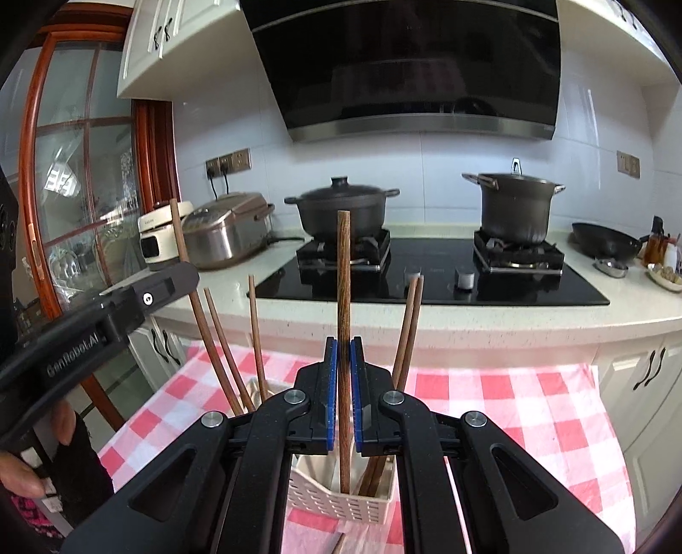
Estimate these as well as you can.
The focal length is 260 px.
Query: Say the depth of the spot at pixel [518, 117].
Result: I'd estimate 55.5 centimeters.
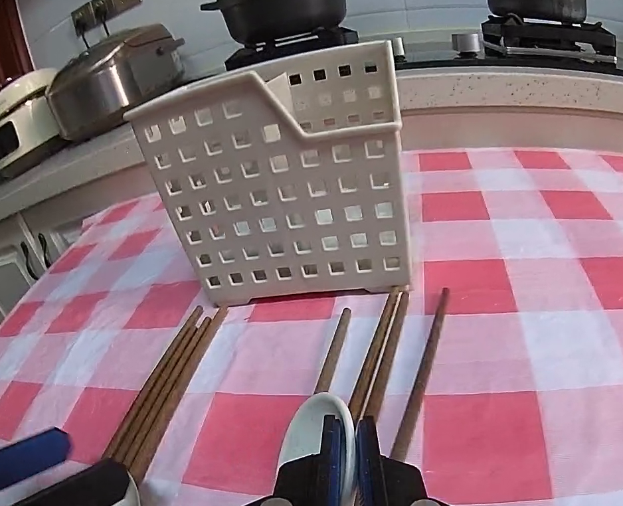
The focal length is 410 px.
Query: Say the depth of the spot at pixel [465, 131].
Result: I'd estimate 45.1 centimeters.
